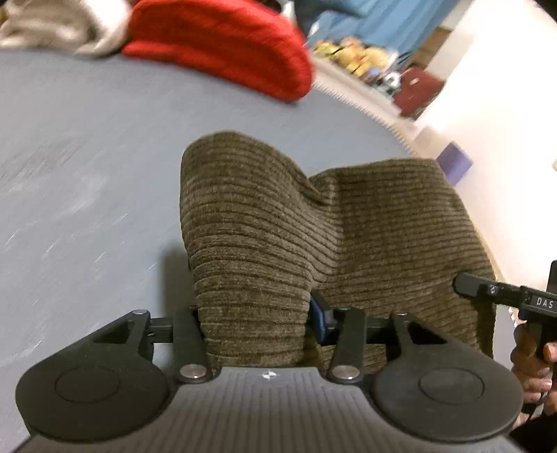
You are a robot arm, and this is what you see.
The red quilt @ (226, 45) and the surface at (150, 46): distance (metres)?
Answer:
My estimate is 0.221 metres.
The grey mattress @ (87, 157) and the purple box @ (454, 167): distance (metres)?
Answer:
My estimate is 1.702 metres.
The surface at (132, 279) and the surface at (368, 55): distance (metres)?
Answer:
My estimate is 1.771 metres.
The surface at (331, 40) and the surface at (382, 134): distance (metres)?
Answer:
My estimate is 1.023 metres.
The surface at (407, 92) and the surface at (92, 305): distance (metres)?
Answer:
My estimate is 1.871 metres.
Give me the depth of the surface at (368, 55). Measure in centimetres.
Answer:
Roughly 127.5 centimetres.
